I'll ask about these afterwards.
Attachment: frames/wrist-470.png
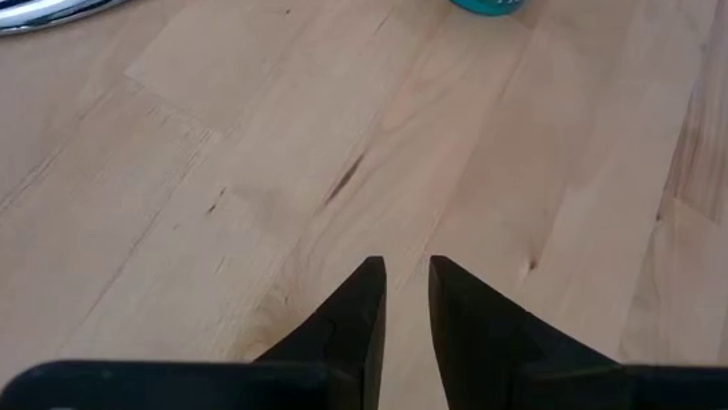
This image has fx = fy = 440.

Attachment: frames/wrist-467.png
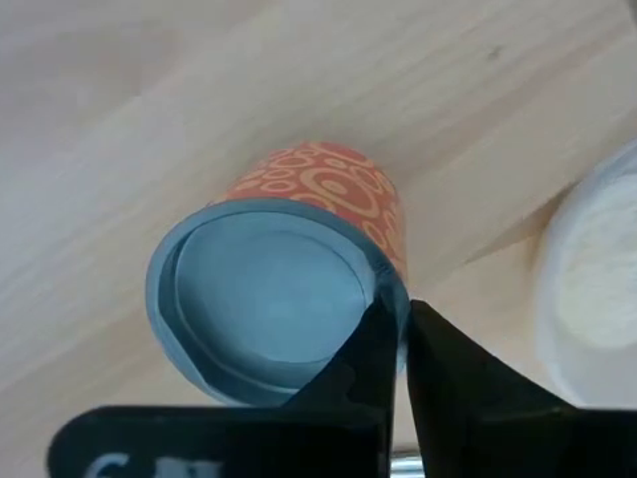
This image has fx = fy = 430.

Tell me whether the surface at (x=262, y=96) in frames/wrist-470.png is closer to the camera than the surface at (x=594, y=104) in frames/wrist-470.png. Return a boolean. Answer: True
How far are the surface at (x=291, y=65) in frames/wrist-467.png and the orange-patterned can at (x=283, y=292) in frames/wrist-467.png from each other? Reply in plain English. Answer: Around 3.6 inches.
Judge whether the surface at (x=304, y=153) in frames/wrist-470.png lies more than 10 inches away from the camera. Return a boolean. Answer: False
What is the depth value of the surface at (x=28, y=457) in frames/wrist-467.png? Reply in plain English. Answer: Roughly 7.0 inches.
